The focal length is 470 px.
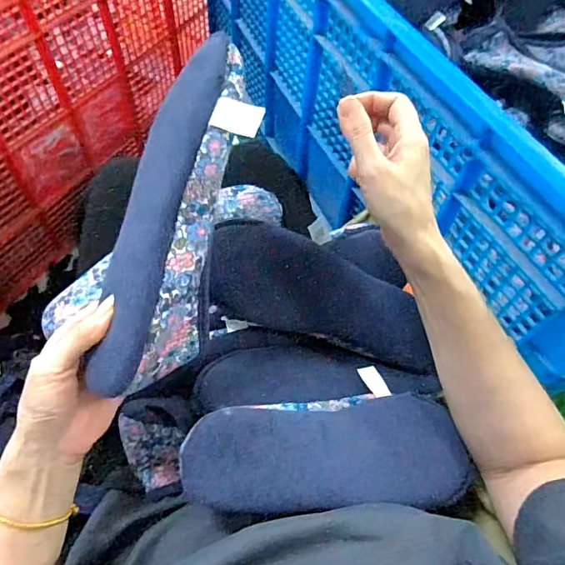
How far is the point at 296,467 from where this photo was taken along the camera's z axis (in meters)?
0.328

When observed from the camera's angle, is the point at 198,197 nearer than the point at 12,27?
Yes

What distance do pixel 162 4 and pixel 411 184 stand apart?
852 mm

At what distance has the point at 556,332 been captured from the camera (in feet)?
1.429

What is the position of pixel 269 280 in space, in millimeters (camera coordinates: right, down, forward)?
(-13, -2, 455)

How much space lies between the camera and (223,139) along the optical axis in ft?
1.013

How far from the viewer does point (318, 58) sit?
0.656 metres

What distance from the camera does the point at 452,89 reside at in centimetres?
45.4

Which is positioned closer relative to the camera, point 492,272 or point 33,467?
point 33,467

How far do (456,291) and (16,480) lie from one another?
0.339 metres

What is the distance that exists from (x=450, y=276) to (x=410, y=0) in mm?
674

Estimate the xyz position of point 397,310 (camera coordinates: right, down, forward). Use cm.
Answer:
(11.2, 2.7, 45.6)

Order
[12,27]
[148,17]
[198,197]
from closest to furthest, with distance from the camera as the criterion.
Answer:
[198,197] → [12,27] → [148,17]

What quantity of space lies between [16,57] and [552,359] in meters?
0.860

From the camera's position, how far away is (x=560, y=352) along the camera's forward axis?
0.443 meters

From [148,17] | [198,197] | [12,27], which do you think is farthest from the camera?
[148,17]

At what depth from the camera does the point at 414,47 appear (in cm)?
47.7

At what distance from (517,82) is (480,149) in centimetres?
45.9

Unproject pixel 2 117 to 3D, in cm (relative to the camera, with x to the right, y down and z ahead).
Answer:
(-46.0, -27.2, 77.0)

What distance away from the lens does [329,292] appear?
0.462m

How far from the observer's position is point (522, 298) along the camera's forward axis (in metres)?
0.468

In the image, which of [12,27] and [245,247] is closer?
[245,247]

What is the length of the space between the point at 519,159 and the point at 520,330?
0.178m
